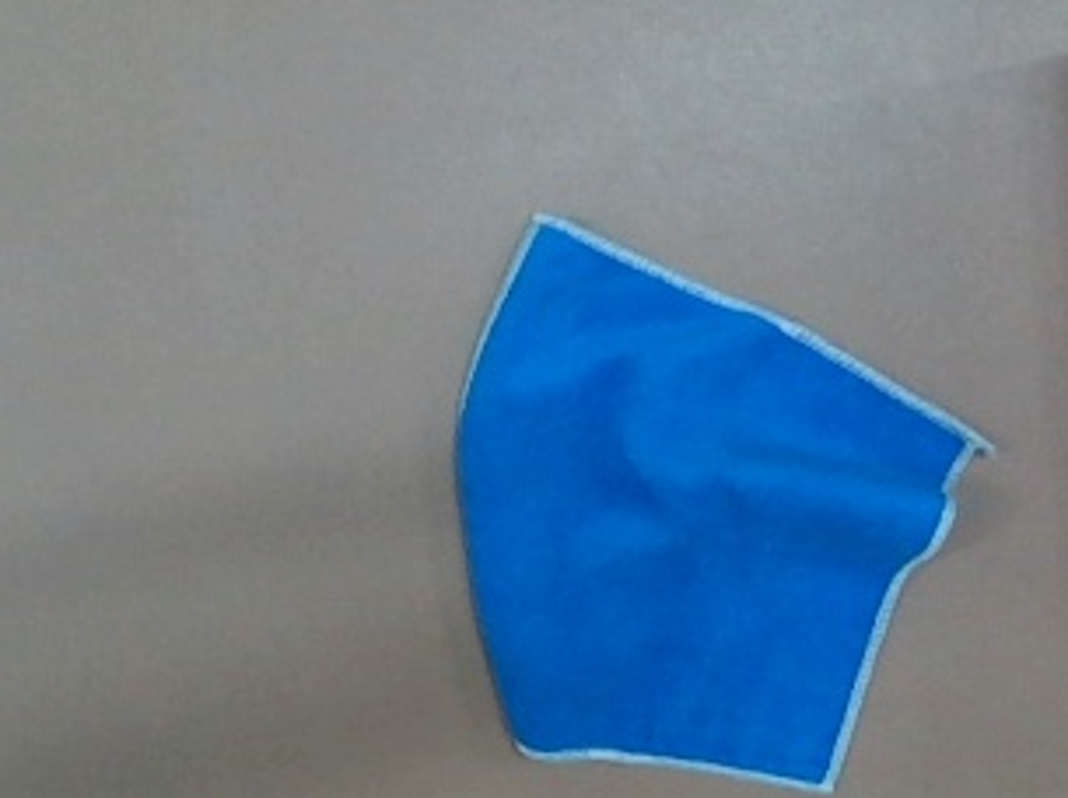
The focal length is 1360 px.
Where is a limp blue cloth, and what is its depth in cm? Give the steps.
Pixel: (705, 505)
Edges: (569, 756), (767, 315)
Size in the image = sqrt((767 - 569)**2 + (756 - 315)**2) = 483 px
Physical size ~ 22.4 cm
Depth = focal length * physical size / size in the image = 1360 * 22.4 / 483 = 63.1 cm
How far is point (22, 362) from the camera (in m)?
0.61
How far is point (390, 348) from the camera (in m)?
0.61
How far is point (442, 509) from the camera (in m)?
0.62
